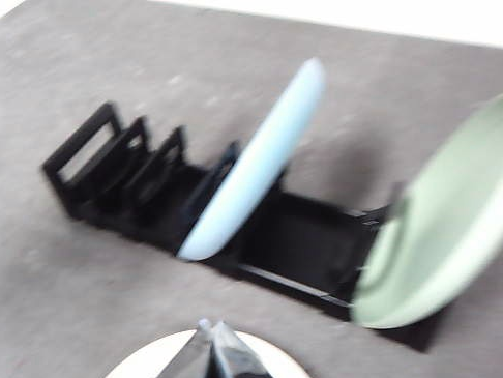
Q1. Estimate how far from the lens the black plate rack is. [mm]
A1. 520 mm

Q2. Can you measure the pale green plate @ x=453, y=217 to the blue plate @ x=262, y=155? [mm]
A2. 162 mm

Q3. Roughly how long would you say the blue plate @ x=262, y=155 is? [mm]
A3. 179 mm

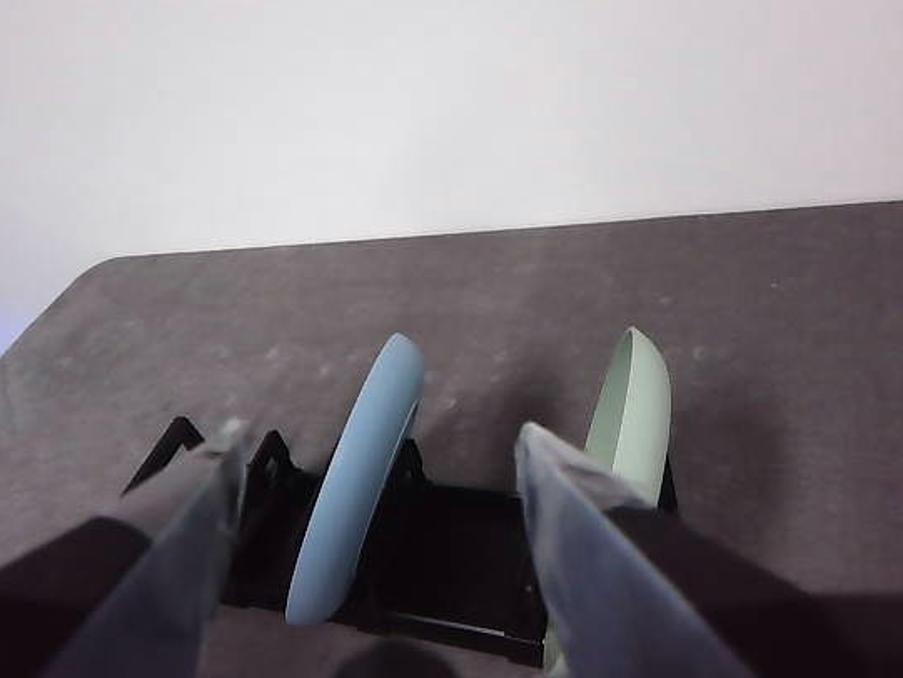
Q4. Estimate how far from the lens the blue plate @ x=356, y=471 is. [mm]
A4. 409 mm

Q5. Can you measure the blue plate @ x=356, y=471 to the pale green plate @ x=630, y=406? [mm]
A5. 148 mm

